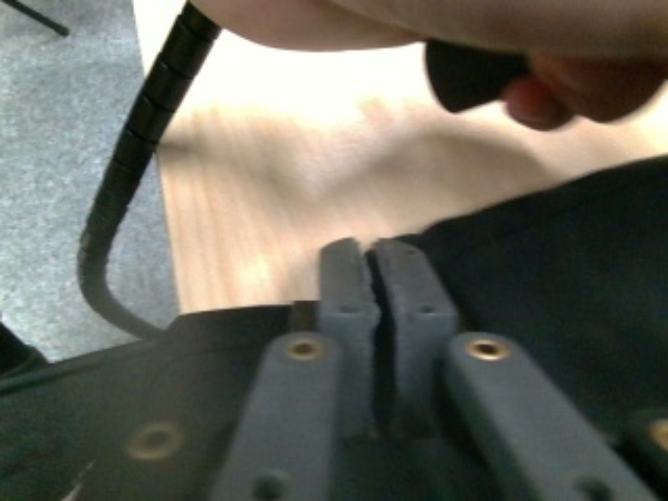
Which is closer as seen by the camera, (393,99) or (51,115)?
(393,99)

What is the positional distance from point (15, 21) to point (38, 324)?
2.851 ft

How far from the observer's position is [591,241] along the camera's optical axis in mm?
118

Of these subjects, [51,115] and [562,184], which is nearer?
[562,184]

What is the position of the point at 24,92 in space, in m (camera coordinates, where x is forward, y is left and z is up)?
(1.040, 0.724, 0.368)

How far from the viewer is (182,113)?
0.151 metres

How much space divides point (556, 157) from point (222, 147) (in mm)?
103

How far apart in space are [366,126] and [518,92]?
5.6 cm

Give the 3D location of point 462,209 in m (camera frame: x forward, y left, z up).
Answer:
(0.119, -0.033, 0.011)

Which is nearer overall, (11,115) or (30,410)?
(30,410)

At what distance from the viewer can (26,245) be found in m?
0.859

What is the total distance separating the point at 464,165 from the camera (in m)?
0.140

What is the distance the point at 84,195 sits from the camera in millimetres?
910

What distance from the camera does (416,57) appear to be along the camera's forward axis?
162mm

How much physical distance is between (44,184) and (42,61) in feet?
1.248

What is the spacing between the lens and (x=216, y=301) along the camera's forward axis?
0.120 metres

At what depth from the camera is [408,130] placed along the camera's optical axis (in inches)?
5.79
